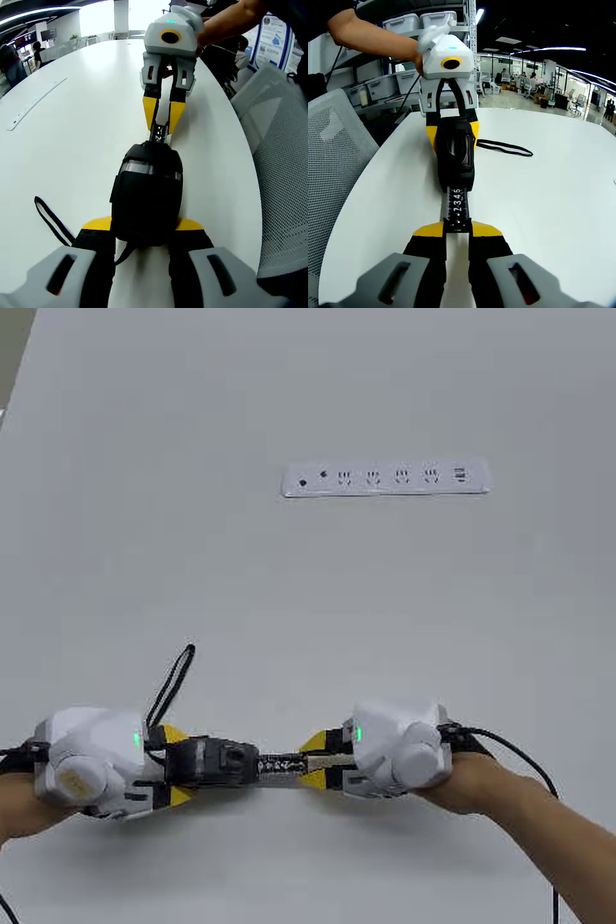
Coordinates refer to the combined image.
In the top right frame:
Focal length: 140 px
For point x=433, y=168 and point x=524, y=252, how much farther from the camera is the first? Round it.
12 centimetres.
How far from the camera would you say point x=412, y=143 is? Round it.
30 centimetres.
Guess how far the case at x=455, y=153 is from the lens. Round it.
15 centimetres.
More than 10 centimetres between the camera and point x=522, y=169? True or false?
True.
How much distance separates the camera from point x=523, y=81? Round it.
427 centimetres.
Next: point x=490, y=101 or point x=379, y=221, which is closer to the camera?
Point x=379, y=221.
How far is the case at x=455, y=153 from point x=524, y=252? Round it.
14 centimetres.
